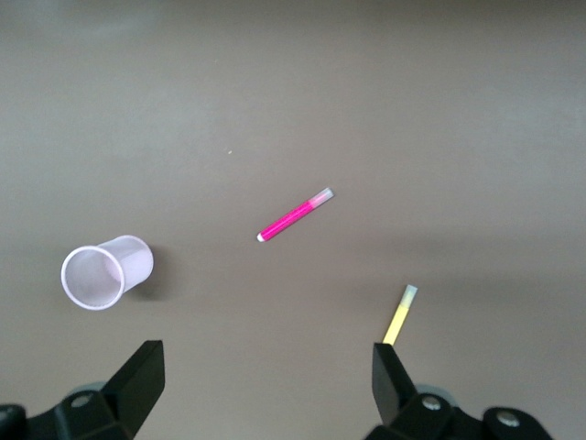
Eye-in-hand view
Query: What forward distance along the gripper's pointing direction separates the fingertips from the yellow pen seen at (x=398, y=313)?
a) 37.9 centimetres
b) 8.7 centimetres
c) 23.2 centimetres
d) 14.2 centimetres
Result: a
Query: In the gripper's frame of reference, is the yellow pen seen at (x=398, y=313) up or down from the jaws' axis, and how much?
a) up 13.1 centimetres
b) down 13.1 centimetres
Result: b
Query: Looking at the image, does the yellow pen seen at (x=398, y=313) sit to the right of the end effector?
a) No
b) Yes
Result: b
